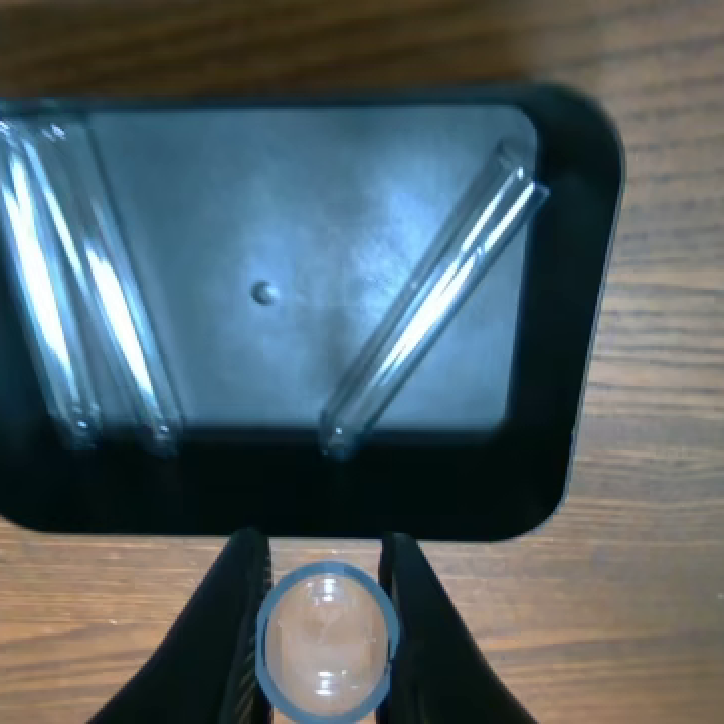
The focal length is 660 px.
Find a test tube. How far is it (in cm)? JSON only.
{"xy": [503, 198], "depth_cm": 19.1}
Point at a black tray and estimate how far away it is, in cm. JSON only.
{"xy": [437, 483], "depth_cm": 22.5}
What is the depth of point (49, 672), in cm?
31.3
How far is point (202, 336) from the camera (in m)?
0.22
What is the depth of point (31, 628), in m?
0.30
